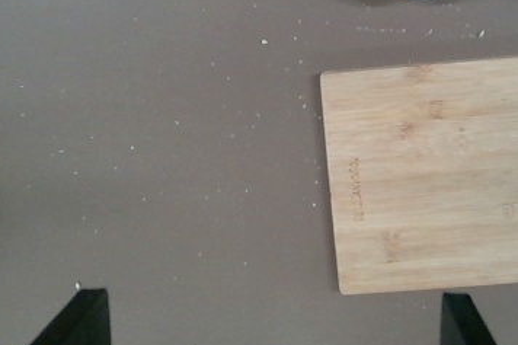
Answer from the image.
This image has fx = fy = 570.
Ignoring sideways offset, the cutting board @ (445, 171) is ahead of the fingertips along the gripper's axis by 39.0 cm.
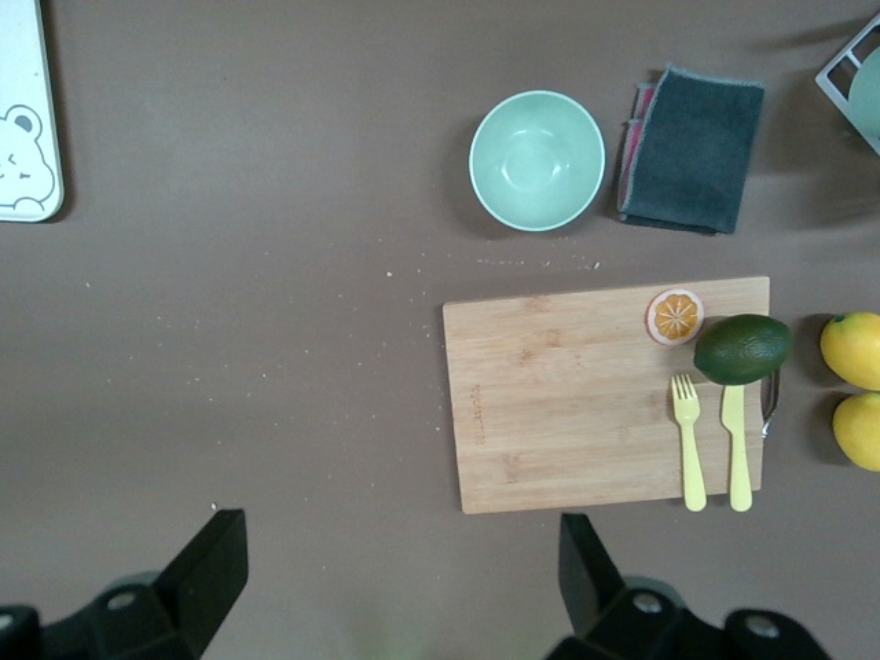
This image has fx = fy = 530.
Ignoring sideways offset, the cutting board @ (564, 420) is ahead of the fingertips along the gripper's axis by 38.9 cm.
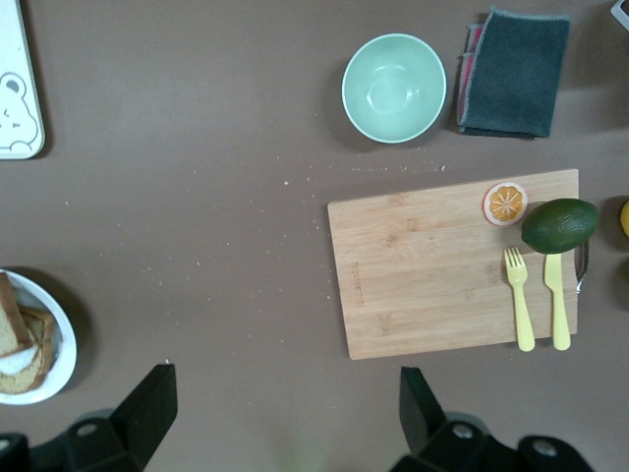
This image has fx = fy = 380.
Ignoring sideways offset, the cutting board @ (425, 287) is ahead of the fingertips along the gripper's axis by 36.2 cm.
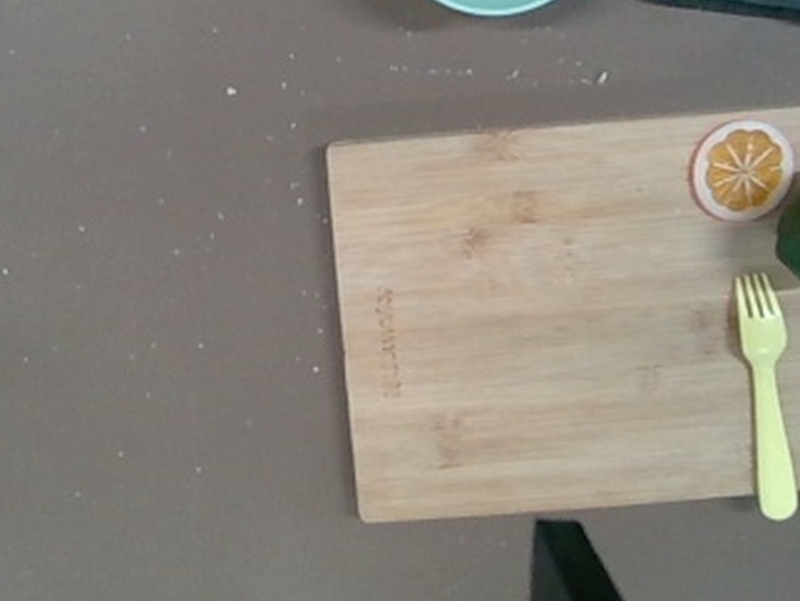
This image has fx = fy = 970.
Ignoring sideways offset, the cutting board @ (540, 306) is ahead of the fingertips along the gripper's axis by 39.0 cm.
